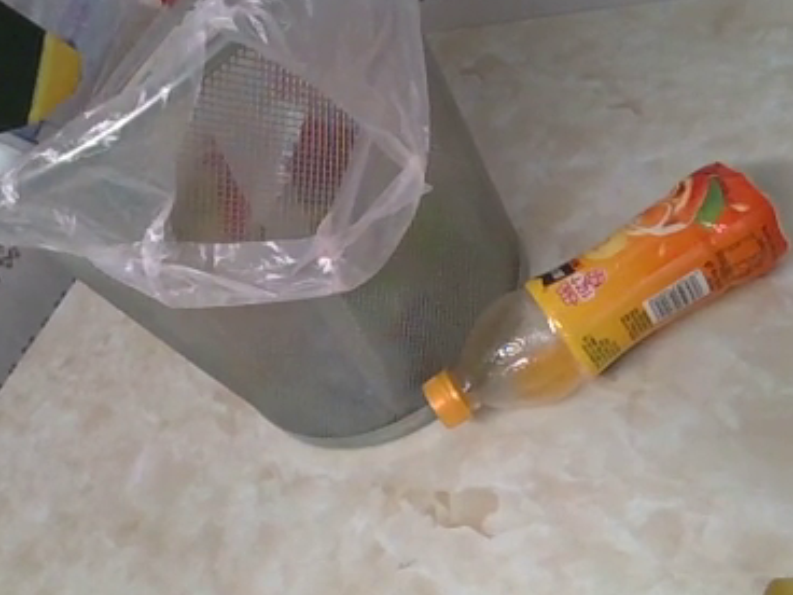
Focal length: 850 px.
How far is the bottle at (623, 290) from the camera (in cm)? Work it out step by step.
Real size ≈ 20.1 cm
Endpoints: (435, 412), (766, 199)
Size in pixels = √((766 - 435)² + (412 - 199)²) = 394 px
Depth = focal length · real size / size in pixels = 850 · 20.1 / 394 = 43.4 cm
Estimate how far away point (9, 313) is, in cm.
87.7
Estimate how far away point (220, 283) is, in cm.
36.9
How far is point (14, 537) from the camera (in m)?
0.66
